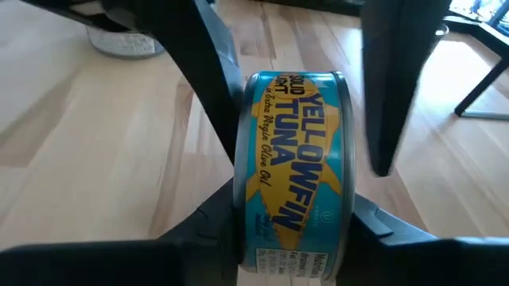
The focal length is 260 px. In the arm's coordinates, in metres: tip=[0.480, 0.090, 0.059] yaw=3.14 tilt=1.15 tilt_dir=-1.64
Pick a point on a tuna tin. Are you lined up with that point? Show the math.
Tuna tin: pixel (293, 171)
Spot straight below the gripper: (285, 187)
Offset right in the image ≈ -0.007 m, after correcting for the viewing angle (in raw pixels, the point is right of the landing spot)
Offset up in the image ≈ -0.018 m, after correcting for the viewing angle (in raw pixels, the point is above the landing spot)
Image right, in the arm's axes = (cos(yaw), sin(yaw)) = (cos(3.14), sin(3.14)) = (-1.000, 0.002)
Image up, in the arm's axes = (-sin(yaw), cos(yaw)) = (-0.002, -1.000)
Move = offset right * image right + offset up * image up = -0.007 * (-1.000, 0.002) + (-0.018) * (-0.002, -1.000) = (0.007, 0.018) m
Target = tip + move = (0.480, 0.090) + (0.007, 0.018) = (0.487, 0.108) m
Length of the move = sqrt(0.007^2 + 0.018^2) = 0.019 m
Lined up (within 0.02 m)? 0.019 < 0.02, so yes
